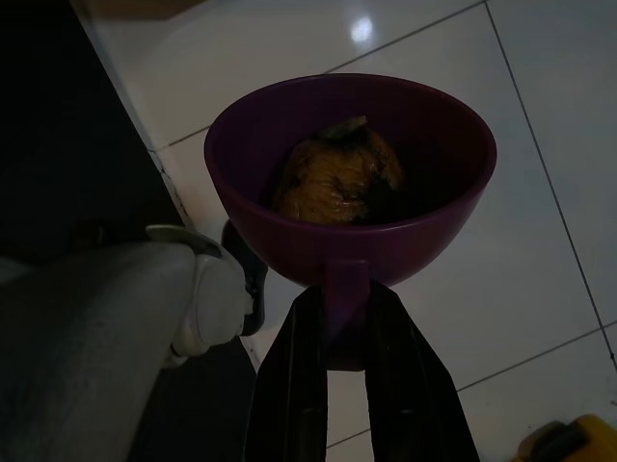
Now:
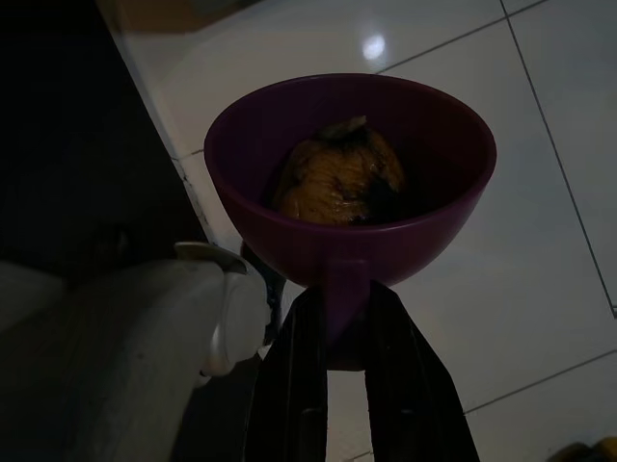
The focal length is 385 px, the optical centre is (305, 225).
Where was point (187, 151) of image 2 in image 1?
[164, 142]
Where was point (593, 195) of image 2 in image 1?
[572, 180]
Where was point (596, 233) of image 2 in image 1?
[574, 218]
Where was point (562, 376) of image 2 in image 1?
[541, 358]
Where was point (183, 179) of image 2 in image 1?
[161, 171]
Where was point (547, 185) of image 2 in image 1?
[526, 170]
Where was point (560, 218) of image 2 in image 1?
[540, 203]
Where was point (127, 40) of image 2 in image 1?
[98, 28]
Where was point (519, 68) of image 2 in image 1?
[498, 53]
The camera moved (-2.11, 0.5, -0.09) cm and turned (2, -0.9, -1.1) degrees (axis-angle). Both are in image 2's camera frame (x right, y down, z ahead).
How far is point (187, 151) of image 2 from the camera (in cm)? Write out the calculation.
Match in image 1: (164, 142)
Lens distortion: small
Corrected for the turn = (164, 142) rotated by (-2, 0.9, 1.1) degrees = (173, 154)
Disparity in x = 173 - 187 = -14 px
Pixels from centre = 173 - 305 = -132 px
Depth = (focal length * move right - pixels from centre * move ahead) / disparity = (385 * (-2.11) - (-132) * (-0.09)) / (-14) = (-812.35 - 11.88) / (-14) = -824.23 / (-14) = 58.9 cm
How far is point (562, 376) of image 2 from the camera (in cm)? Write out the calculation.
Match in image 1: (541, 358)
Lens distortion: small
Corrected for the turn = (541, 358) rotated by (-2, 0.9, 1.1) degrees = (550, 379)
Disparity in x = 550 - 562 = -12 px
Pixels from centre = 550 - 305 = 245 px
Depth = (focal length * move right - pixels from centre * move ahead) / disparity = (385 * (-2.11) - 245 * (-0.09)) / (-12) = (-812.35 - (-22.05)) / (-12) = -790.3 / (-12) = 65.9 cm
